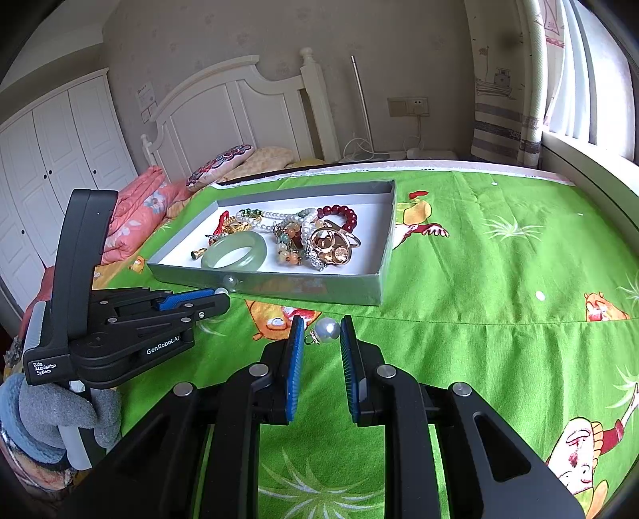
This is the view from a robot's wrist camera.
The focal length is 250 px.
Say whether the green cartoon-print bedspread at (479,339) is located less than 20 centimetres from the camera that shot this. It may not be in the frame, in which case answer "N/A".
yes

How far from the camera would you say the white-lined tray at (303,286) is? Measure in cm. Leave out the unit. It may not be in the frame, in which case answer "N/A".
18.5

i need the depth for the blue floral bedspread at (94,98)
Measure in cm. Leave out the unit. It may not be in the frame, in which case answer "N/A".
N/A

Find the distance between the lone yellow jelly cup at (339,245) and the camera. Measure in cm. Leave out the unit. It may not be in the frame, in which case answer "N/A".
N/A

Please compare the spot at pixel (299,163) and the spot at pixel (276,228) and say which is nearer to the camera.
spot at pixel (276,228)

